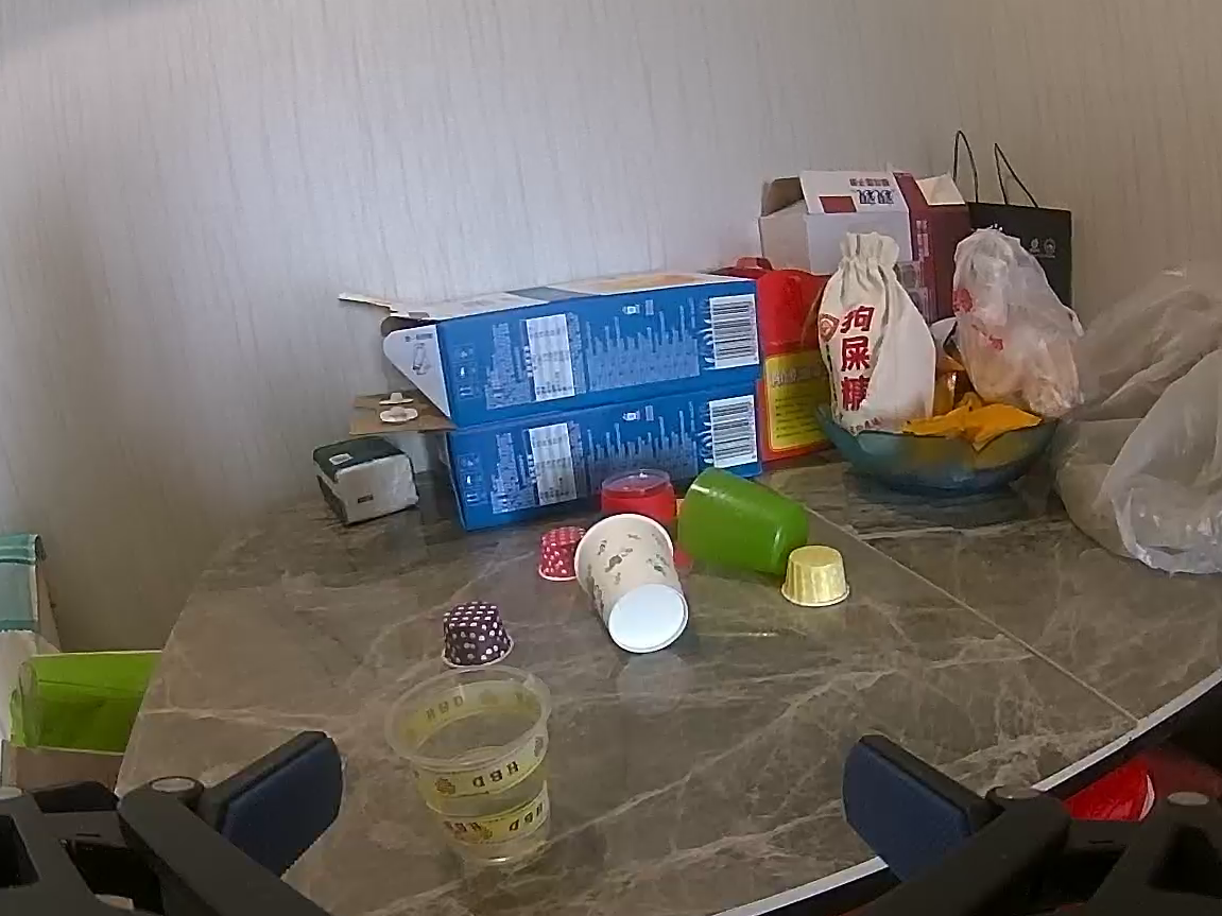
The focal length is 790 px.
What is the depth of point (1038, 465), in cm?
62.0
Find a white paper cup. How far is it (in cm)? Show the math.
Location: (623, 562)
Endpoints: (587, 594), (677, 573)
Size in the image = sqrt((677 - 587)**2 + (594 - 573)**2) = 92 px
Real size ~ 5.9 cm
Distance = focal length * real size / size in the image = 790 * 5.9 / 92 = 50.7 cm
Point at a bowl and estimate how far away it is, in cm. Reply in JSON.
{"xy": [942, 466], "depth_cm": 61.3}
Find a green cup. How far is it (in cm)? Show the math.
Location: (741, 523)
Endpoints: (683, 503), (795, 548)
Size in the image = sqrt((795 - 683)**2 + (548 - 503)**2) = 121 px
Real size ~ 8.7 cm
Distance = focal length * real size / size in the image = 790 * 8.7 / 121 = 56.8 cm
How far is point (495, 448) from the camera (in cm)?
70.7
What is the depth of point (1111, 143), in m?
0.74
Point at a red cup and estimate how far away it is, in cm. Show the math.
Location: (647, 490)
Endpoints: (604, 483), (677, 507)
Size in the image = sqrt((677 - 604)**2 + (507 - 483)**2) = 77 px
Real size ~ 5.7 cm
Distance = focal length * real size / size in the image = 790 * 5.7 / 77 = 58.5 cm
